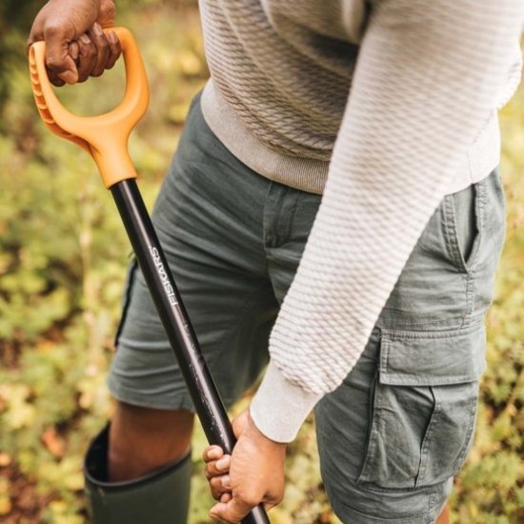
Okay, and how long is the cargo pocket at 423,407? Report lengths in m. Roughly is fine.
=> My estimate is 0.2 metres.
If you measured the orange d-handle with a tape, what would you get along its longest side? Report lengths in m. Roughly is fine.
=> Around 0.2 metres, longest side.
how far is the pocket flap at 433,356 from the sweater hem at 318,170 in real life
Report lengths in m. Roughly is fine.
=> The distance is about 0.3 metres.
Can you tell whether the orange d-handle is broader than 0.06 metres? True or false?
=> true
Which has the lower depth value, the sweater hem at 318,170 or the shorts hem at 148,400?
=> The sweater hem is nearer.
